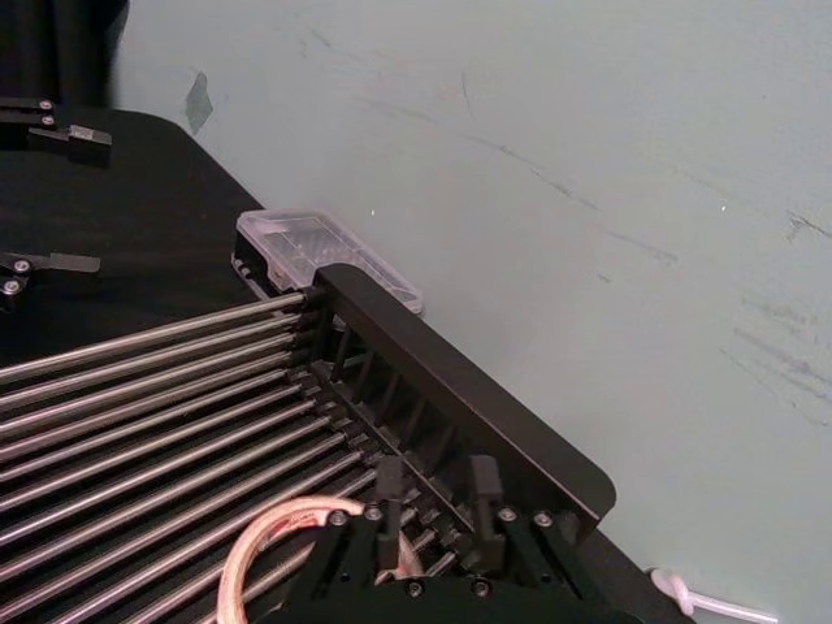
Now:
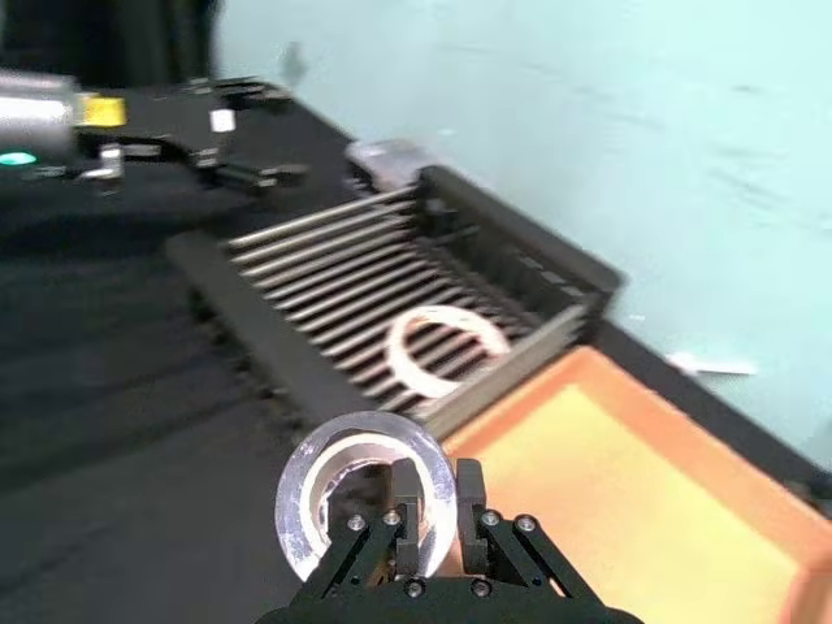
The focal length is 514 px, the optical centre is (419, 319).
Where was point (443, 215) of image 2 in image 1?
[351, 333]
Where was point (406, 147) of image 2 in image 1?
[315, 226]
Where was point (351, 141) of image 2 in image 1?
[249, 206]
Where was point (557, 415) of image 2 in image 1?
out of view
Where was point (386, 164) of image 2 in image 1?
[285, 248]
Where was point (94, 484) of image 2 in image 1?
out of view
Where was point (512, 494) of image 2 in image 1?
out of view
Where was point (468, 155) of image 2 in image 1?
[396, 248]
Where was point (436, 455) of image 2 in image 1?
out of view
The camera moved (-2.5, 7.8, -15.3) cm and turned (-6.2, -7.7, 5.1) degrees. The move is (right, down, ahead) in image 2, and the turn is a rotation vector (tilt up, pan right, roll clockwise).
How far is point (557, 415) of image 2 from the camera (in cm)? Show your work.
Same point in image 1: out of view, so can't triangulate
Depth ≈ 39.3 cm
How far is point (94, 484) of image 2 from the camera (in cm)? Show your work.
Same point in image 1: out of view, so can't triangulate
Depth ≈ 29.5 cm
